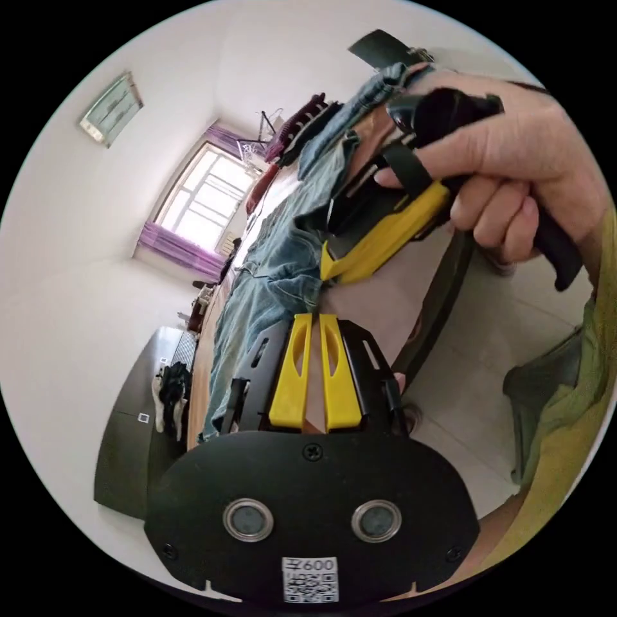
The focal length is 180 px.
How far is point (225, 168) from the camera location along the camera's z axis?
5404 millimetres

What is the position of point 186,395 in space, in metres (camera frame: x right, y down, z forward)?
(-1.176, 0.745, 1.356)

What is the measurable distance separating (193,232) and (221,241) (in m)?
1.237

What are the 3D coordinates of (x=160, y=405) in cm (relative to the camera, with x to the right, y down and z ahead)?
(-138.4, 82.3, 118.3)

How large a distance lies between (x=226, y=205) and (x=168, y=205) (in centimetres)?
247.5

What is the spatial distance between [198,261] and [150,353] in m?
4.746

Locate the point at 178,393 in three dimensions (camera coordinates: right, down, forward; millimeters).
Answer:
(-1189, 687, 1268)

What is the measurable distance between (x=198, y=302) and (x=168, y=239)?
4094 mm

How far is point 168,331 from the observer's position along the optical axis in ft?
10.240

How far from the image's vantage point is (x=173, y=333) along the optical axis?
3.121m

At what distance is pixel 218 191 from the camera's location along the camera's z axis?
5.644 m

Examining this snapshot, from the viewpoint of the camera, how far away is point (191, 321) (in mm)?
3725

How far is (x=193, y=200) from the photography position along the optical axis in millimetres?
5391

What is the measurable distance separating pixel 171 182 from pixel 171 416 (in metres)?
8.259

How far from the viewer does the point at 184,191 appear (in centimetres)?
512.9

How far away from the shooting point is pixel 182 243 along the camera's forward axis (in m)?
5.476

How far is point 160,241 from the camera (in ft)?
16.804

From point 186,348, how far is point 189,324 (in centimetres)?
100.6
